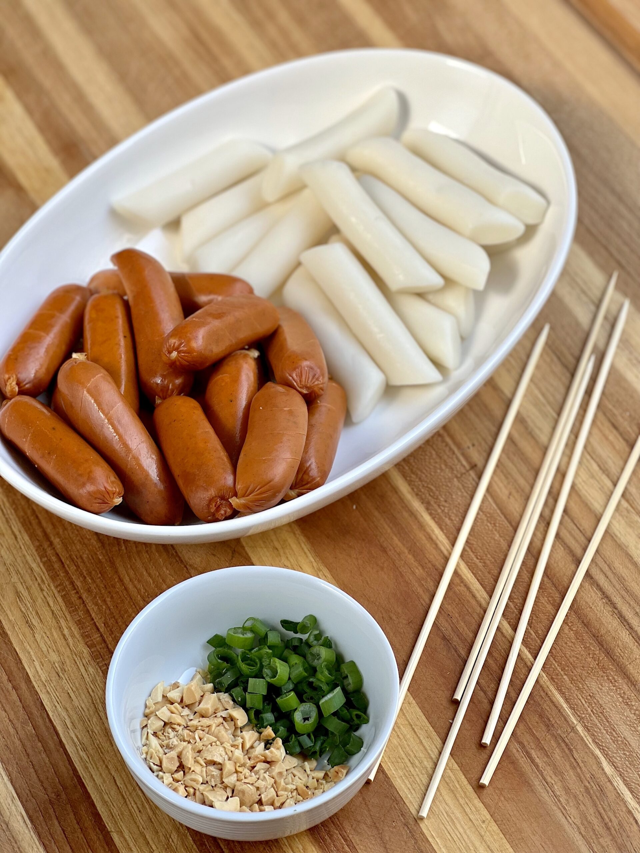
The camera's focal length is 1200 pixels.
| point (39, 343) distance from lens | 42.7 cm |
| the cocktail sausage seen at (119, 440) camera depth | 40.2 cm |
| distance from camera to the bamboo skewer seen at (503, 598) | 42.3 cm |
